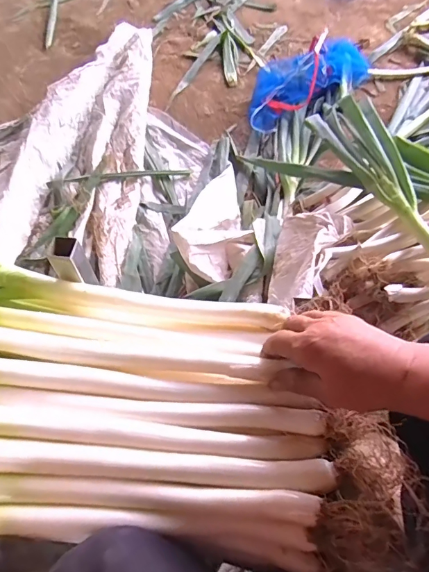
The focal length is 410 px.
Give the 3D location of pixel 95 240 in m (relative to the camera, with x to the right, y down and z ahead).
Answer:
(-0.257, -0.098, 0.881)

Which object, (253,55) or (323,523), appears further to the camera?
(253,55)

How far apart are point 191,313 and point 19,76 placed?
3.954 ft

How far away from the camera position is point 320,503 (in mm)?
298

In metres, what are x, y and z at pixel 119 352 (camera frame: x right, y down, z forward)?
(-0.089, 0.063, 0.385)

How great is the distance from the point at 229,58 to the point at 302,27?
30.9 cm

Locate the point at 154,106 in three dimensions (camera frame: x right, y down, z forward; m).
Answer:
(-0.168, -0.503, 1.145)

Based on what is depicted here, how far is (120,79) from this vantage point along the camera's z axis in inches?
45.22

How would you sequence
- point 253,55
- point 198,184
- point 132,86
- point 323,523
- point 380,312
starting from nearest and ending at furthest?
point 323,523
point 380,312
point 198,184
point 132,86
point 253,55

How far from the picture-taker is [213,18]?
136.4 cm

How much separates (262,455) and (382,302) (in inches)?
16.69

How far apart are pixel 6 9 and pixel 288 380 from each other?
1719mm

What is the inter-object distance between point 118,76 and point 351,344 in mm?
1129

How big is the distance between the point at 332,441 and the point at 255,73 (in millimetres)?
1138

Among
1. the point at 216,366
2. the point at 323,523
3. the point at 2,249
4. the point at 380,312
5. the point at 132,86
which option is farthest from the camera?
the point at 132,86

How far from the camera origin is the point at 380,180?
75.8 centimetres

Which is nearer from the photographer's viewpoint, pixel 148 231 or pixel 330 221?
pixel 330 221

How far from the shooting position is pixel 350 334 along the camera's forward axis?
1.029ft

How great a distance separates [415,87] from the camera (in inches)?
45.41

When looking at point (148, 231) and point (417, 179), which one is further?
point (148, 231)

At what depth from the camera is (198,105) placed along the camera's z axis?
115.1 centimetres

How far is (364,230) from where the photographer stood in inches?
29.87

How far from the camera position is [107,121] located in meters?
1.094
